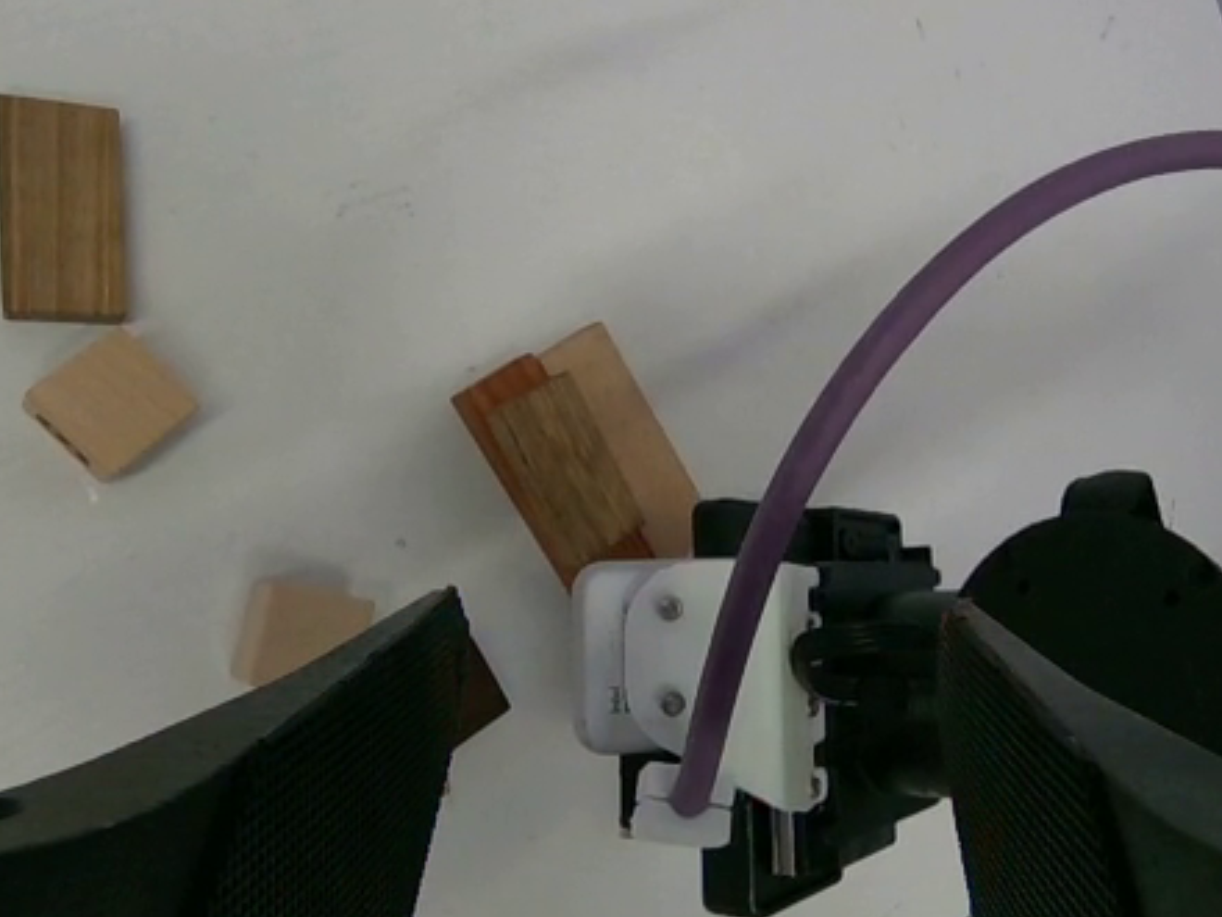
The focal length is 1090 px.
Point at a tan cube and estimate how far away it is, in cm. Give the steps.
Location: (115, 404)
Edges: (67, 447), (158, 357)
Size in pixels = √((158 − 67)² + (447 − 357)²) = 128 px
True size ≈ 3.3 cm
Depth = focal length × true size ÷ size in pixels = 1090 × 3.3 ÷ 128 = 28.1 cm
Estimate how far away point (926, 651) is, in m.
0.277
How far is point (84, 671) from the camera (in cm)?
30.3
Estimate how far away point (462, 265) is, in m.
0.375
